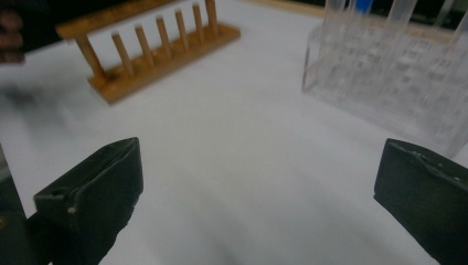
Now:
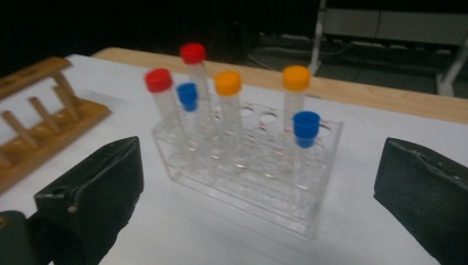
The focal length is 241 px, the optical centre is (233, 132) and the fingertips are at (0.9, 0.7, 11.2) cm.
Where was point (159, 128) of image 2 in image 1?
[315, 32]
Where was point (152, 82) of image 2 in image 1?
out of view
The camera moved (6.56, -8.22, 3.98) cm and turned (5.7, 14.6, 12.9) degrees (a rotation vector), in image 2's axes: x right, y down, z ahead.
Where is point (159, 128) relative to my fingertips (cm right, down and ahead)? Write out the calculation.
Same point in image 1: (315, 32)
Lens distortion: small
Without the rotation = (315, 32) rotated by (-5.7, -14.6, -12.9) degrees = (230, 54)
Shift in y = 54 - 128 = -74 px
Pixels from centre = 54 - 132 = -78 px
Depth = (focal length * move down - pixels from centre * move ahead) / shift = (241 * (-8.22) - (-78) * 3.98) / (-74) = (-1981.02 - (-310.44)) / (-74) = -1670.58 / (-74) = 22.6 cm
Right of the camera = (x - centre x) * depth / focal length = (159 - 233) * 22.6 / 241 = -6.9 cm
Down from the camera = (y - centre y) * depth / focal length = (128 - 132) * 22.6 / 241 = -0.4 cm
From the fingertips = (right, down, depth) - fingertips = (-6.9, -0.4, 22.6) - (0.9, 0.7, 11.2) = (-7.8, -1.1, 11.4) cm
Between the fingers? no
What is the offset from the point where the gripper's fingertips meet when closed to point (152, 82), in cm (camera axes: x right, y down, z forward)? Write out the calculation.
Same point in image 1: out of view, so can't triangulate
Depth by eye ≈ 17.8 cm
Right of the camera = (x - centre x) * depth / focal length = (152 - 233) * 17.8 / 241 = -6.0 cm
Down from the camera = (y - centre y) * depth / focal length = (82 - 132) * 17.8 / 241 = -3.7 cm
From the fingertips = (right, down, depth) - fingertips = (-6.0, -3.7, 17.8) - (0.9, 0.7, 11.2) = (-6.9, -4.4, 6.6) cm
Between the fingers? no
